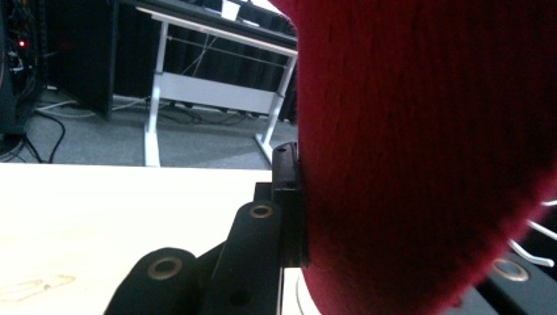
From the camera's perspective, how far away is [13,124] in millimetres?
1175

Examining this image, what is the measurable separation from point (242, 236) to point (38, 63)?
1.970 meters

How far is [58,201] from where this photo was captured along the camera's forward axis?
0.347 metres

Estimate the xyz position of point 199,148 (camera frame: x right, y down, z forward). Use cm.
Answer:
(-47.5, -5.3, 170.1)

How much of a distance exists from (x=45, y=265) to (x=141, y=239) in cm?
9.0

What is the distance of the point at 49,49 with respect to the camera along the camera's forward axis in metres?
1.551

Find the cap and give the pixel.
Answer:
(419, 151)

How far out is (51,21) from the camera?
4.840 feet

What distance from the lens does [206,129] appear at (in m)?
1.954

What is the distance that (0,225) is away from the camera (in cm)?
30.1

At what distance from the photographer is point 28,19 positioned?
4.527ft

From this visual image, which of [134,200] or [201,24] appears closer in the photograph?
[134,200]

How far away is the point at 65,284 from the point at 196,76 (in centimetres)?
174.5

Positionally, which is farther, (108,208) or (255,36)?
(255,36)

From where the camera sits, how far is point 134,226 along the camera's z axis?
0.352 metres

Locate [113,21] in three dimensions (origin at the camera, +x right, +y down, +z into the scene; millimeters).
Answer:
(-721, -595, 1235)

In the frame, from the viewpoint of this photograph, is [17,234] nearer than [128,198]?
Yes

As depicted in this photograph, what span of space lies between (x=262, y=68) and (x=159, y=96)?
2.368 feet
